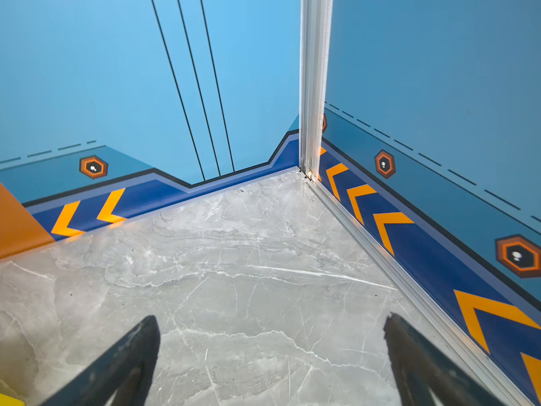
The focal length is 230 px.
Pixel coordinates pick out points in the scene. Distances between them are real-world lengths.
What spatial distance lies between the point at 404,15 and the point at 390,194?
0.784 feet

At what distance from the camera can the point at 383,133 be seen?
369 mm

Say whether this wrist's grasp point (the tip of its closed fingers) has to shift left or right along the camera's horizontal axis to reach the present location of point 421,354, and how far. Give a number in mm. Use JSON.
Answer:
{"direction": "right", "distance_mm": 48}

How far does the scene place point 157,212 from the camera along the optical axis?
19.51 inches

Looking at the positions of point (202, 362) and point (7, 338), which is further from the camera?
point (7, 338)

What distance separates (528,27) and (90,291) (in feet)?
1.991

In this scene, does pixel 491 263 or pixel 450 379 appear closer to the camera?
pixel 450 379

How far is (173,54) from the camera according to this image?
38.5cm

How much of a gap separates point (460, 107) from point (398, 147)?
0.097 m

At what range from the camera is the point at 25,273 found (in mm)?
404

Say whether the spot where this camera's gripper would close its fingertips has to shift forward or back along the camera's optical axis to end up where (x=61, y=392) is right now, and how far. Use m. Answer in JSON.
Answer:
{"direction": "back", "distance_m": 0.034}

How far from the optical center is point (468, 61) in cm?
23.7

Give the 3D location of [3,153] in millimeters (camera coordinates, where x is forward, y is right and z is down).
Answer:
(370, -431, -75)

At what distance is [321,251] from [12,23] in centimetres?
53.2

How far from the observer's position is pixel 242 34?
0.406 meters

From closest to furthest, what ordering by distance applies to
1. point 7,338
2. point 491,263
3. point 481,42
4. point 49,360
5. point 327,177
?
point 481,42 → point 491,263 → point 49,360 → point 7,338 → point 327,177

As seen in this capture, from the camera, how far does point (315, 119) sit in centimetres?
51.8

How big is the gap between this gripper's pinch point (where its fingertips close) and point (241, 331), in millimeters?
247

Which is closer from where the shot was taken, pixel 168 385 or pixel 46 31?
pixel 168 385

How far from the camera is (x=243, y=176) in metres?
0.572

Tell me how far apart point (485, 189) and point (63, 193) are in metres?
0.665

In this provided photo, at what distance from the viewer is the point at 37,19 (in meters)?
0.305

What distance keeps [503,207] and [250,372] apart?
0.335 m

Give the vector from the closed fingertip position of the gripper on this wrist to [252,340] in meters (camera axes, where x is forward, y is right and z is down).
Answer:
(0.207, -0.024, 0.120)

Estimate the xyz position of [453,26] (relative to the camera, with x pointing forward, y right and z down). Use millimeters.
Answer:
(240, 199, -179)

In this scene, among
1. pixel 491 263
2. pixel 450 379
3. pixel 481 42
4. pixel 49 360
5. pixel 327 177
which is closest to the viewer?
pixel 450 379

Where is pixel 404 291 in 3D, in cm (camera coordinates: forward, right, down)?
(33.7, 19.9, 12.2)
